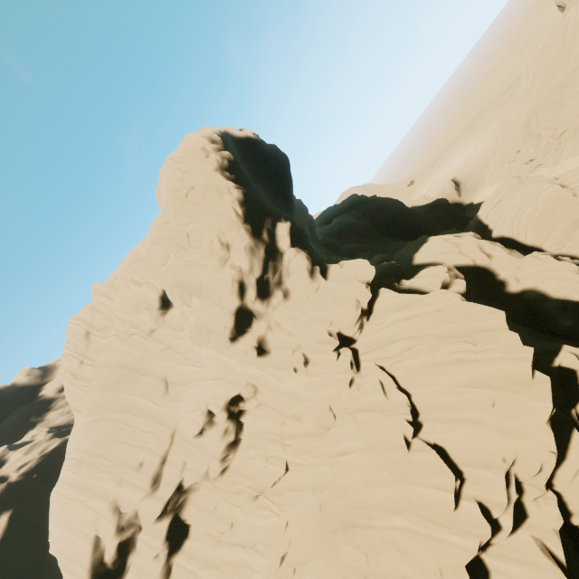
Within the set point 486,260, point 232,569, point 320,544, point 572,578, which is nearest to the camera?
point 572,578

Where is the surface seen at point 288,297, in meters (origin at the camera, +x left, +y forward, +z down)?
(0.11, 22.62, 0.60)

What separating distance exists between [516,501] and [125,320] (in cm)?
3142

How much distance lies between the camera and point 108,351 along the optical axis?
3006cm

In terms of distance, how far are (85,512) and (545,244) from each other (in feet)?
159

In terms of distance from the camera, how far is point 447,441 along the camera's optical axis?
558 inches

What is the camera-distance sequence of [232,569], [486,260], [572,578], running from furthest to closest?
[486,260]
[232,569]
[572,578]

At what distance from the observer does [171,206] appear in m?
24.8

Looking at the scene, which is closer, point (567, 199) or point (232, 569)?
point (232, 569)

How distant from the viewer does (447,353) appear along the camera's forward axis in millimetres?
15750

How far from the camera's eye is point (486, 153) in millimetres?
73938

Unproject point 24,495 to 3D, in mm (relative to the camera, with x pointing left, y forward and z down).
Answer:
(46360, 50719, 36058)

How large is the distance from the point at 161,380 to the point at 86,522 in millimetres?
11095

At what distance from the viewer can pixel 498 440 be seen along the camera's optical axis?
13117mm

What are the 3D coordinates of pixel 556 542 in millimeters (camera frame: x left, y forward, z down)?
(-10980, 11891, 10386)

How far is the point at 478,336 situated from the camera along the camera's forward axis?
15.3m

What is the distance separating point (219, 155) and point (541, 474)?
90.6 ft

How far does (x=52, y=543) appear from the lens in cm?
2370

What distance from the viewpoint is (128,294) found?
28312mm

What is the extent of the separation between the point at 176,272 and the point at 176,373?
9.73 meters

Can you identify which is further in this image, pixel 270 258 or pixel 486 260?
pixel 486 260

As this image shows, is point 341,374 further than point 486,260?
No

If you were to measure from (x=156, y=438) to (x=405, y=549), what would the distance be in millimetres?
19252
